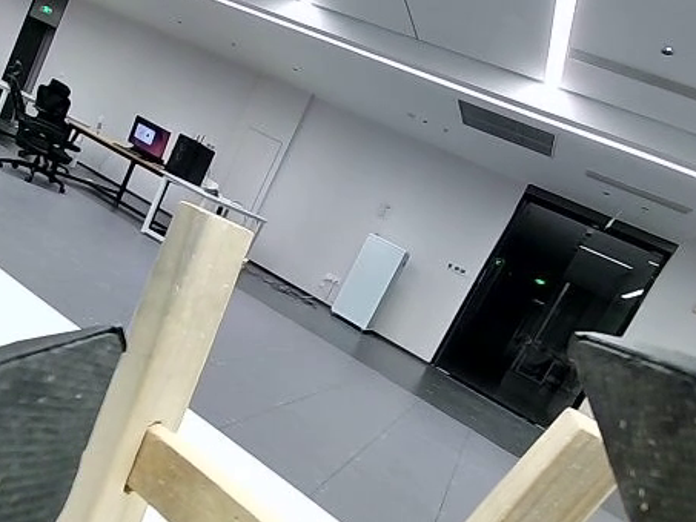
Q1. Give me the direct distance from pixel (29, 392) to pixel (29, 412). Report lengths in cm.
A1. 0.3 cm

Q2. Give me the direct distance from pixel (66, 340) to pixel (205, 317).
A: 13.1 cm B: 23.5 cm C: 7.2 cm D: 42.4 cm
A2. A

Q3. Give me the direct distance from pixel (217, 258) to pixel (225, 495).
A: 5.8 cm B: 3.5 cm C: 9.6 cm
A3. C

